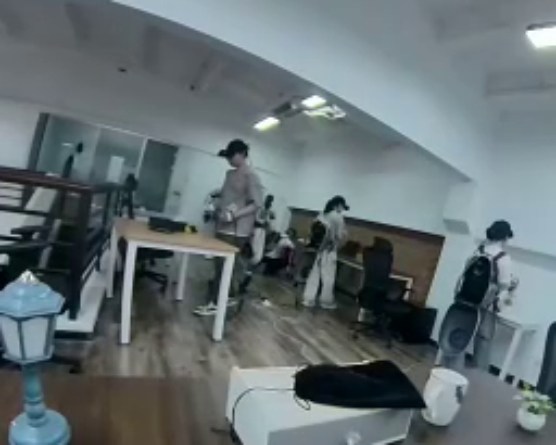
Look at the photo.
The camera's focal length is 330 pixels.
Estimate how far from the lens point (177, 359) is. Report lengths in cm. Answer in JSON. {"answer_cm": 214.5}
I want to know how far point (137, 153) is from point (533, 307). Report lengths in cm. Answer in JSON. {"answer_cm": 565.9}
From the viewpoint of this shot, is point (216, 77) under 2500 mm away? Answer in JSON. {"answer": false}
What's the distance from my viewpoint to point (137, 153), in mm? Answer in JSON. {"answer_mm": 5367}
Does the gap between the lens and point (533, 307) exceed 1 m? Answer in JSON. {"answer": true}
